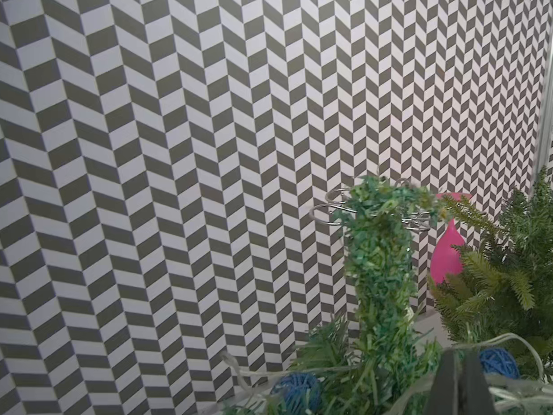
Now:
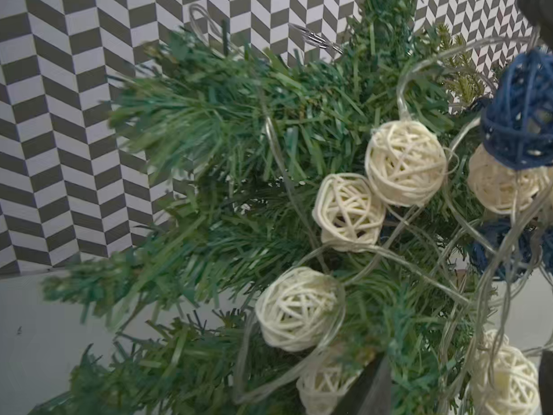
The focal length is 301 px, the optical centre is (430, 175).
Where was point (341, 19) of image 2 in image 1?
[352, 153]
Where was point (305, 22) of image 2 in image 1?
[320, 166]
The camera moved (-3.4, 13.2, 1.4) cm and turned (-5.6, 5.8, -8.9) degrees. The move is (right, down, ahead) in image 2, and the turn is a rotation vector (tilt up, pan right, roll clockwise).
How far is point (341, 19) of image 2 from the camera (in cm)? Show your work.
Same point in image 1: (352, 153)
Lens distortion: small, but non-square pixels can throw off triangulation
Depth by eye ≈ 51.2 cm
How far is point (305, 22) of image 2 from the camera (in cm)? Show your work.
Same point in image 1: (320, 166)
Lens distortion: small, but non-square pixels can throw off triangulation
Depth by eye ≈ 48.0 cm
